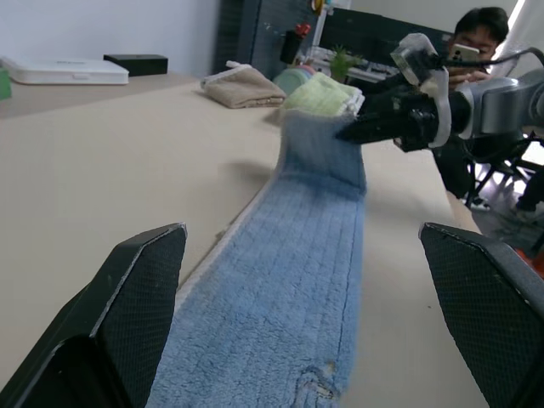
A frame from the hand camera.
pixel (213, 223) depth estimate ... 0.305 m
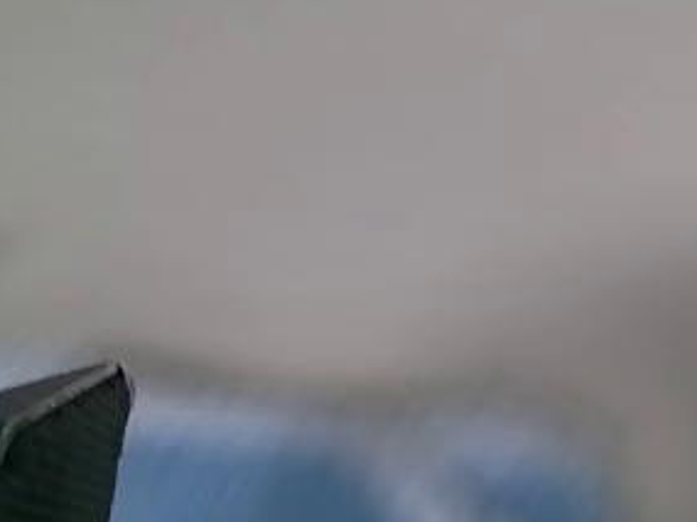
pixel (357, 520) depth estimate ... 0.157 m
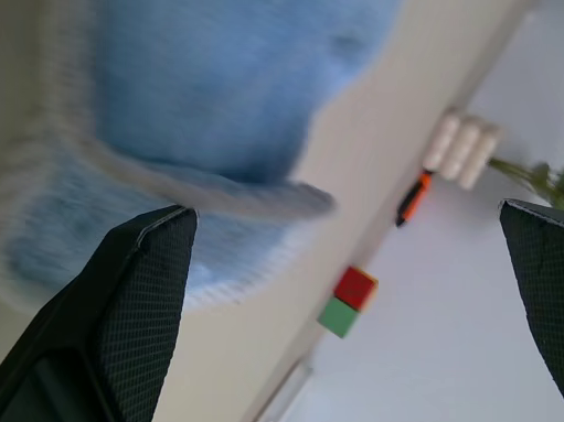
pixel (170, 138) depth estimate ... 0.100 m
